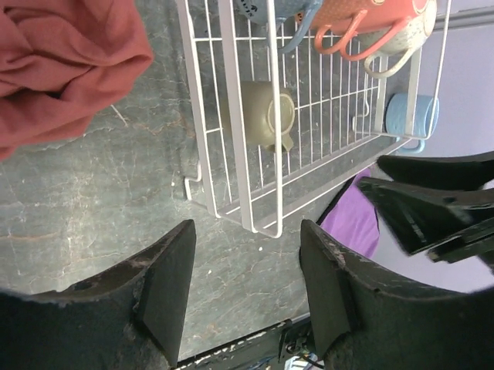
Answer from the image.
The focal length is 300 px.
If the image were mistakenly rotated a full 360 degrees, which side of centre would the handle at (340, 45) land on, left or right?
right
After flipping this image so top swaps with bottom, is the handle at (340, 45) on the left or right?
right
